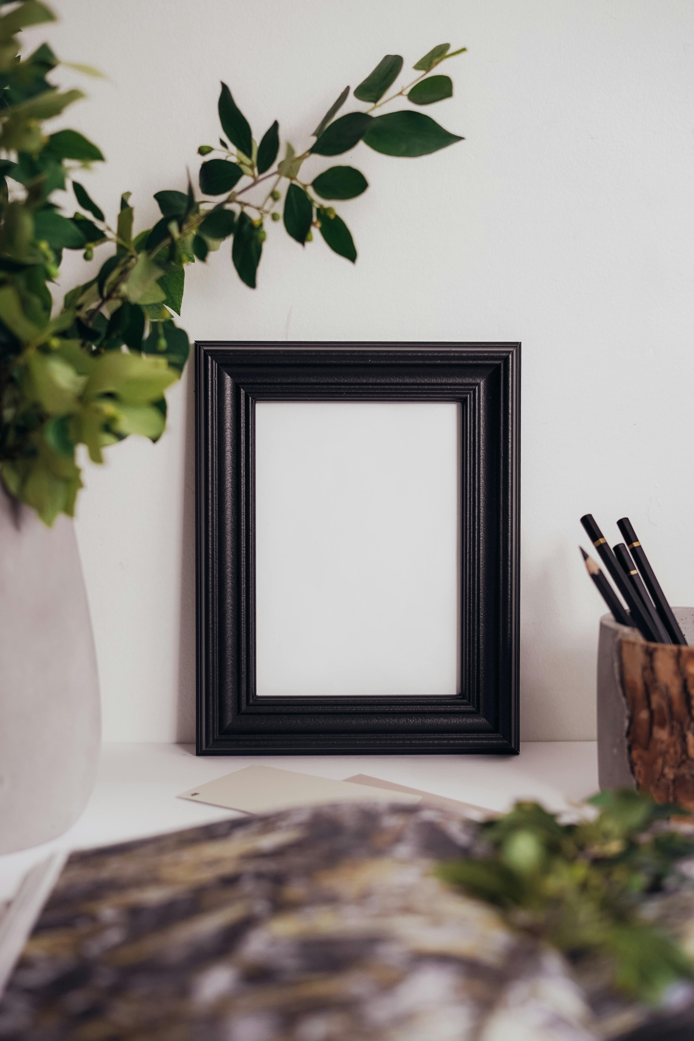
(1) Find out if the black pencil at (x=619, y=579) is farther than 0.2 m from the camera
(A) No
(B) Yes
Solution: B
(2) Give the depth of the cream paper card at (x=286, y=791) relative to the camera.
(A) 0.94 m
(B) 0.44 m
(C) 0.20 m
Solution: B
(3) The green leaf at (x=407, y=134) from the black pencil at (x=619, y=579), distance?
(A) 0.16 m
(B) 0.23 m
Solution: B
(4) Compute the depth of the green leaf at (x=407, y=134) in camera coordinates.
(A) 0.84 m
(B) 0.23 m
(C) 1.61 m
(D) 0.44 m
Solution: D
